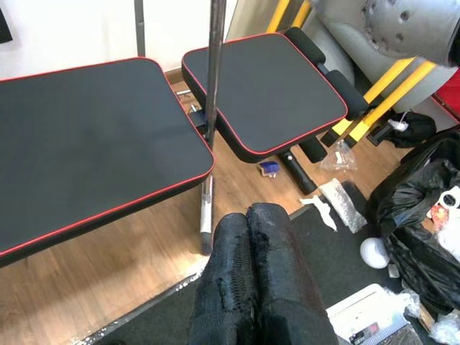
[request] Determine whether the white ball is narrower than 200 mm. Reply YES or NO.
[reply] YES
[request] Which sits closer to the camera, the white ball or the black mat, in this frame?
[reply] black mat
